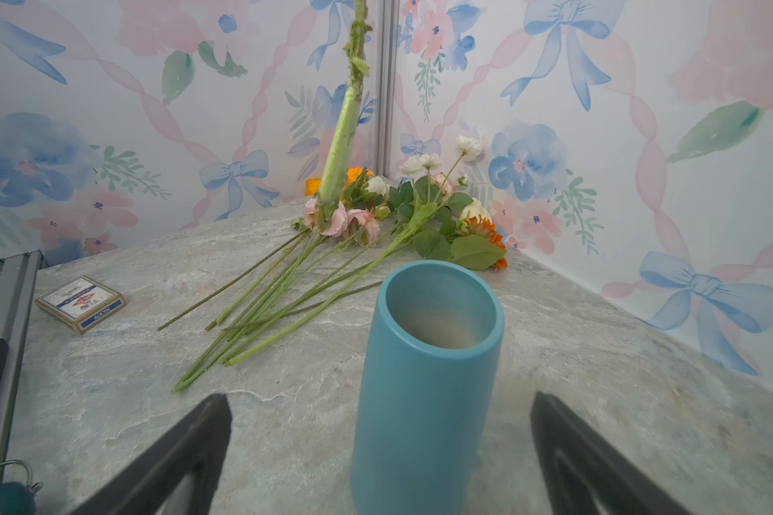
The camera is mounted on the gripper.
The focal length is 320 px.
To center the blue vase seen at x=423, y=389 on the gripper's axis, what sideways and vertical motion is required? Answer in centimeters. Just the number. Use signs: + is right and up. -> 2.3, -5.5
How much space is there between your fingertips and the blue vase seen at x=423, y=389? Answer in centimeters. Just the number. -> 7.8
